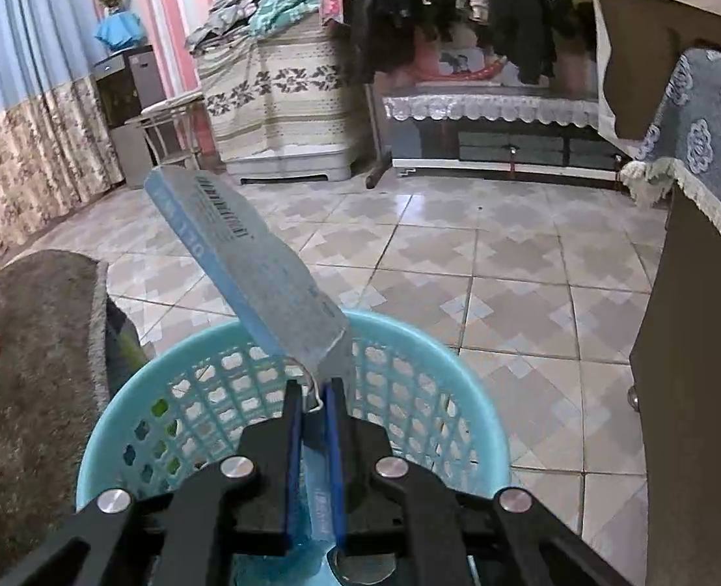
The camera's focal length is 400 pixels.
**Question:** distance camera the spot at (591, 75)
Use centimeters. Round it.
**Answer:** 156cm.

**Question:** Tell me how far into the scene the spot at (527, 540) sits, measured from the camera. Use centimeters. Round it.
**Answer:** 5cm.

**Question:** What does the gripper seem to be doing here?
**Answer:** Moving a cardboard package at a basket

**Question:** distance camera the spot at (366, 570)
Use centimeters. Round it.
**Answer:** 28cm.

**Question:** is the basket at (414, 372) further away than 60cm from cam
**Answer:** No.

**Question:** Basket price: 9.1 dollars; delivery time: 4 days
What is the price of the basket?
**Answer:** 9.1 dollars

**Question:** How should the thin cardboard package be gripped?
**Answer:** Hold it gently but firmly so the cardboard doesn't crumple or slip.

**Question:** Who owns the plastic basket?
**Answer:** I can't tell from the photo

